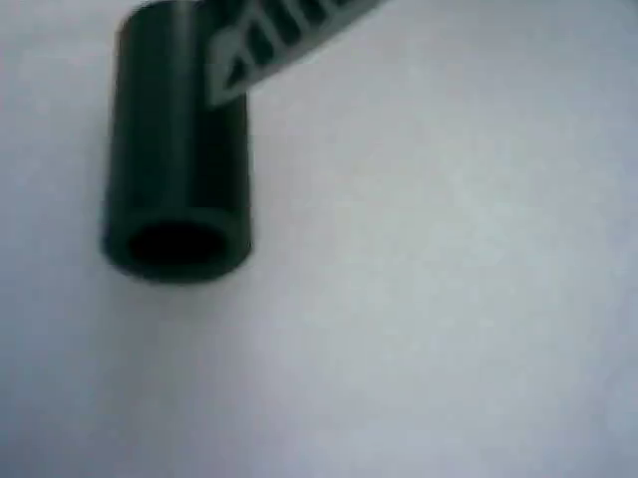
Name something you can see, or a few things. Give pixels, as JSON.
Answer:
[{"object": "black sleeve", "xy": [177, 150]}]

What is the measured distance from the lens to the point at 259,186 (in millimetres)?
161
